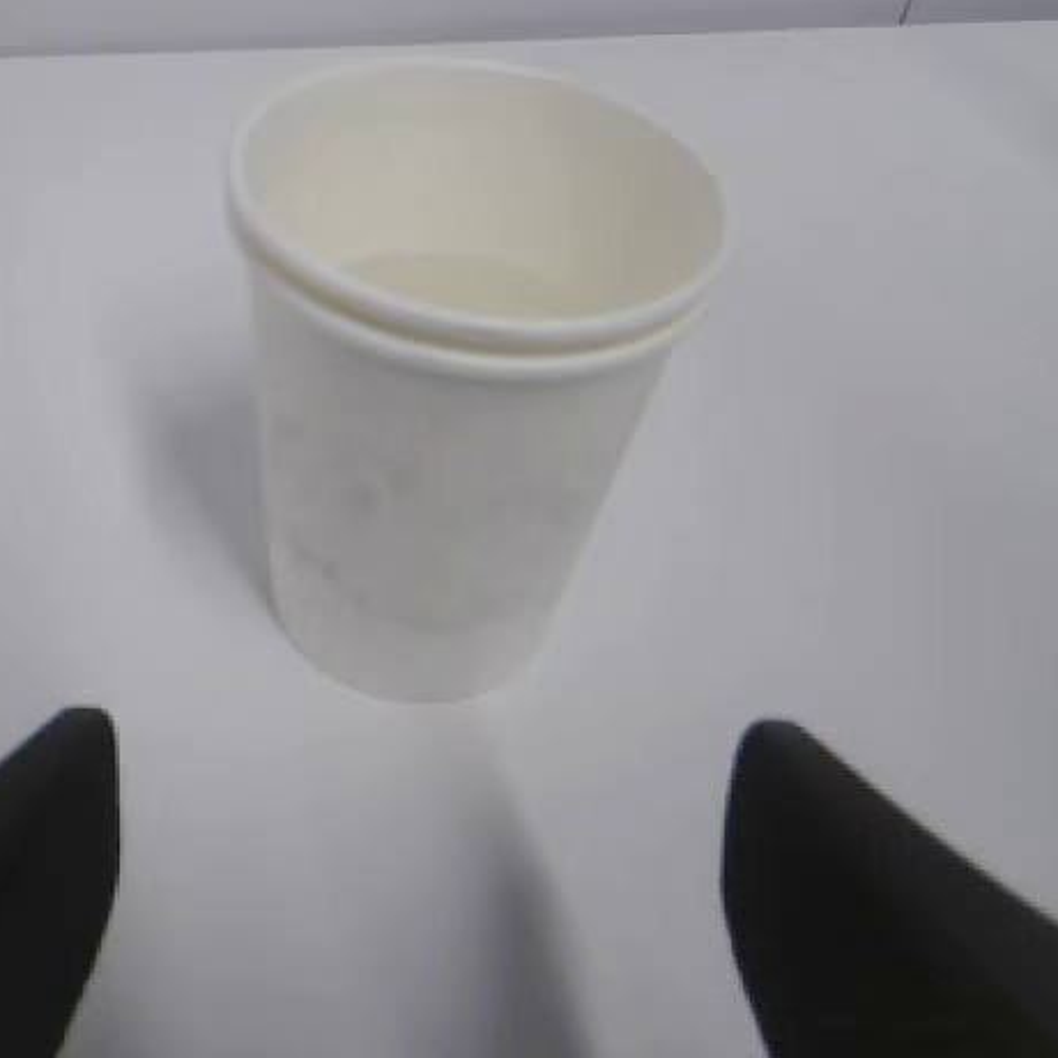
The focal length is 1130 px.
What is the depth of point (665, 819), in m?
0.179
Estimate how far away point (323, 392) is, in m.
0.143
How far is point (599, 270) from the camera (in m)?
0.179
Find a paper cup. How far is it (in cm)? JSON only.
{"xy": [484, 247], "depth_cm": 18.9}
